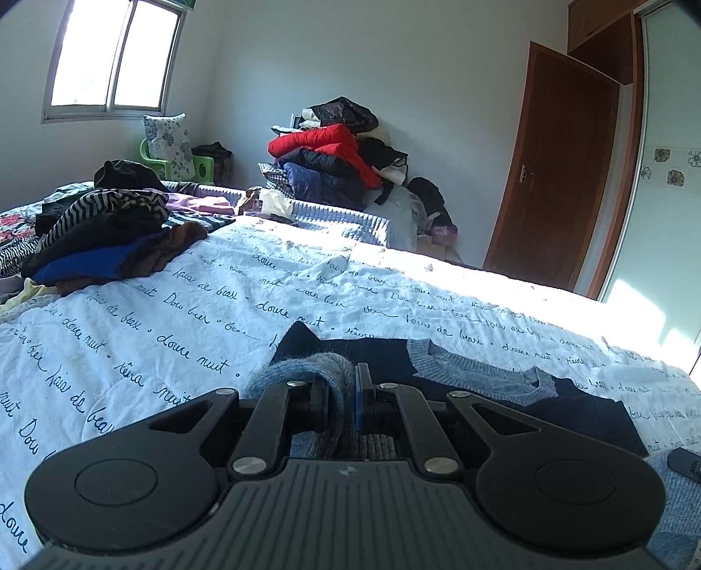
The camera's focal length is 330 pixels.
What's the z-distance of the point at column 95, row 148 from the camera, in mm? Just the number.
1491
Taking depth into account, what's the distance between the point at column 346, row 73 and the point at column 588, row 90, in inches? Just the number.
80.2
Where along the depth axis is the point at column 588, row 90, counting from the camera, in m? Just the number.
1.731
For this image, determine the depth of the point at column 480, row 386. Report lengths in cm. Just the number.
33.9
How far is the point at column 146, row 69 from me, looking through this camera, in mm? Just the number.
1621
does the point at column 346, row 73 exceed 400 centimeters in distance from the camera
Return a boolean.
False
